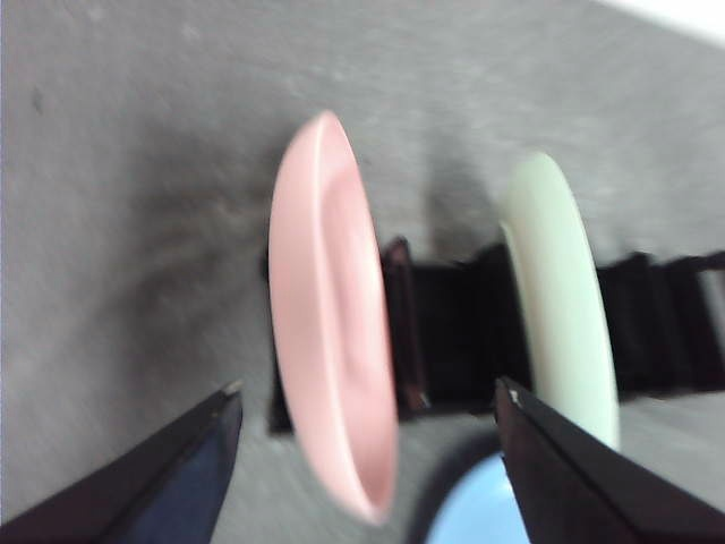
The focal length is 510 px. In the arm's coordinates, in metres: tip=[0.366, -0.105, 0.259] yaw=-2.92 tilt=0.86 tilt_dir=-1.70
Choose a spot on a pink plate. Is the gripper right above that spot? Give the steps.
Pink plate: pixel (331, 319)
Going straight down, the gripper lands at: (234, 468)
Gap right in the image ≈ 0.006 m
Gap up in the image ≈ 0.041 m
Image right, in the arm's axes = (cos(yaw), sin(yaw)) = (cos(-2.92), sin(-2.92)) = (-0.976, -0.220)
Image up, in the arm's axes = (-sin(yaw), cos(yaw)) = (0.220, -0.976)
Move = gap right × image right + gap up × image up = 0.006 × (-0.976, -0.220) + 0.041 × (0.220, -0.976) = (0.003, -0.041) m
New position = tip + move = (0.366, -0.105) + (0.003, -0.041) = (0.369, -0.146) m
Length of the move = √(0.003² + (-0.041)²) = 0.041 m
Lined up (within 0.02 m)? 0.041 ≥ 0.02, so no
